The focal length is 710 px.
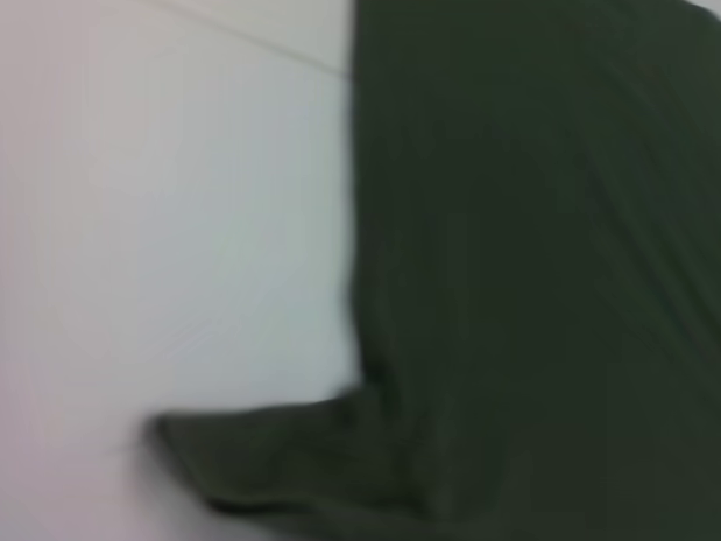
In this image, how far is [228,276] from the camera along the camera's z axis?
0.968ft

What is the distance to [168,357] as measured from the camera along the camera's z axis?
10.54 inches

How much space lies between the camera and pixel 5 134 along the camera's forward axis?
0.892 feet

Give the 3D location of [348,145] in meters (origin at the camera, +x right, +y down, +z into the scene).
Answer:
(-0.006, -0.064, 0.362)

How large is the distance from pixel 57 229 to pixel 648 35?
0.50m

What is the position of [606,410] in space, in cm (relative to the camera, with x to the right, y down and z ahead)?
(12.7, 7.2, 36.9)

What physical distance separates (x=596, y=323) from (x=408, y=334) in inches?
5.06

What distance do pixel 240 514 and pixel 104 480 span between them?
1.93 inches

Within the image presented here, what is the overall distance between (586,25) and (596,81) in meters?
0.06

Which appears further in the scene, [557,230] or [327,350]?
[557,230]

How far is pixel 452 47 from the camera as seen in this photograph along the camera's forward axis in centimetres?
44.0

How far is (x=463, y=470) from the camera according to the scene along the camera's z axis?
0.31 metres

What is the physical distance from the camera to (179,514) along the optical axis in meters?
0.25

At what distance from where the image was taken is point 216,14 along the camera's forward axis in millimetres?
355

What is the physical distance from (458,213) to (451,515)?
156 millimetres

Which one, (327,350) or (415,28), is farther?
(415,28)

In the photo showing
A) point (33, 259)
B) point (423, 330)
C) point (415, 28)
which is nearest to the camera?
point (33, 259)

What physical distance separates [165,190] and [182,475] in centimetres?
11.7

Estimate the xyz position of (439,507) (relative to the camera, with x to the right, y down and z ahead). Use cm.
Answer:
(3.3, 9.8, 29.5)

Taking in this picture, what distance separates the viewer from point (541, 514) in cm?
31.9

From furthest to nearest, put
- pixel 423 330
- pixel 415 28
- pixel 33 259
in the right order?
1. pixel 415 28
2. pixel 423 330
3. pixel 33 259

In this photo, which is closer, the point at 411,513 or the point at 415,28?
the point at 411,513

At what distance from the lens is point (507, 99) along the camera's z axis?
1.462ft
